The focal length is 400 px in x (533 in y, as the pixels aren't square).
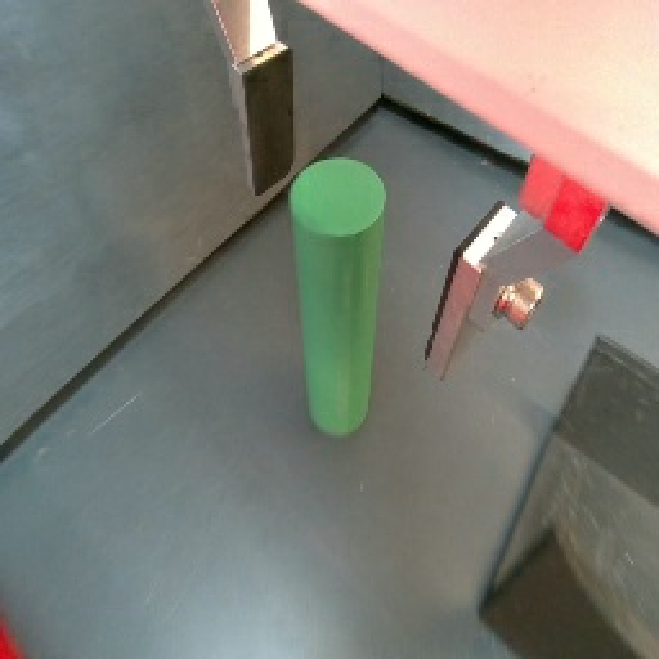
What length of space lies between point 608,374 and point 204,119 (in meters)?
0.25

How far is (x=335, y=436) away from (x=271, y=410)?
3.6 cm

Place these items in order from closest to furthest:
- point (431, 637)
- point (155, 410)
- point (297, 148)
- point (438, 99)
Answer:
point (431, 637), point (155, 410), point (297, 148), point (438, 99)

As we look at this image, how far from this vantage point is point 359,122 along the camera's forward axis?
343mm

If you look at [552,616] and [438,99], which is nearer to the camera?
[552,616]

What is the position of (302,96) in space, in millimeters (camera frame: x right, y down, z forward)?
(-15, -132, 300)

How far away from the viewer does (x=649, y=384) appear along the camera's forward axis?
17.4 cm

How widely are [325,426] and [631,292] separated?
7.87 inches

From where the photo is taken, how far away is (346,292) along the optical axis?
0.469 ft

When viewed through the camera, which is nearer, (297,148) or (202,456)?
(202,456)

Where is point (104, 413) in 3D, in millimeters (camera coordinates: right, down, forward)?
(-117, 33, 216)

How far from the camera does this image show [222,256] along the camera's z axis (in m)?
0.27

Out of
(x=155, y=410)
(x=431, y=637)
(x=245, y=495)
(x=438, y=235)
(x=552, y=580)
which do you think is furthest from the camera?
(x=438, y=235)

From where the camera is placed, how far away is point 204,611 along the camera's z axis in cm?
16.8

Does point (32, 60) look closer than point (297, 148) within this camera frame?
Yes

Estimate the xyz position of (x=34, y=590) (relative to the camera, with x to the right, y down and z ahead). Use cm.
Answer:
(-12.5, 8.5, 17.4)

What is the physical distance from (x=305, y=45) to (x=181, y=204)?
0.14 m

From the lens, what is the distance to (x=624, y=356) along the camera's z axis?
17.8 centimetres

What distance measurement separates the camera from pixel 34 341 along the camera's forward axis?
209mm

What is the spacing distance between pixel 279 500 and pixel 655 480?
0.17 m

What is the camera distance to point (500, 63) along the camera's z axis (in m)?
0.06

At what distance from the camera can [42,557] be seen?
181mm

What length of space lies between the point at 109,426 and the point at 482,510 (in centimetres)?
19.0
